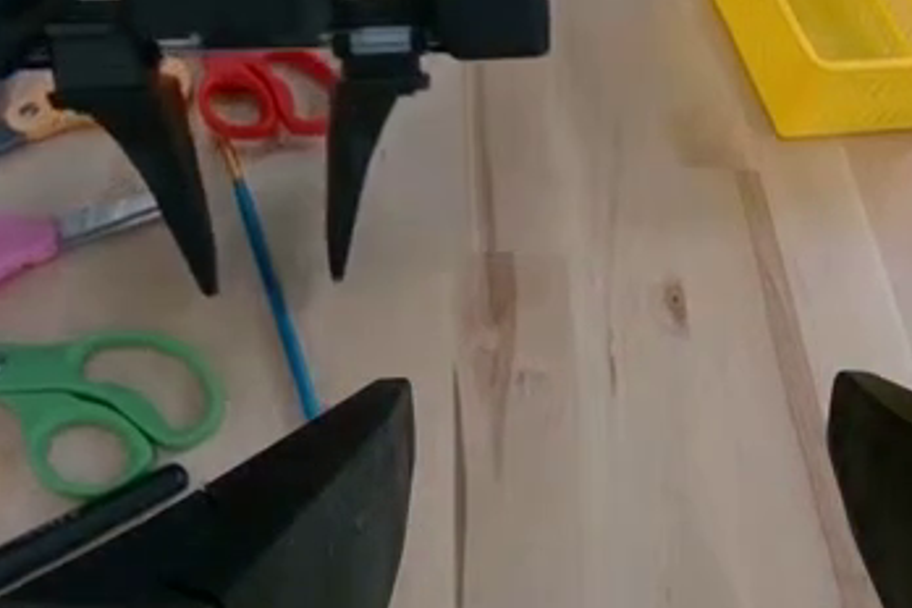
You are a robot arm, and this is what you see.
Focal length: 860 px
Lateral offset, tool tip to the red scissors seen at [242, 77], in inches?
6in left
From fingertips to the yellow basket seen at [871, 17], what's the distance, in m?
0.39m
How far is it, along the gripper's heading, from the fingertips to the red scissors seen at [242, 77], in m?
0.26m
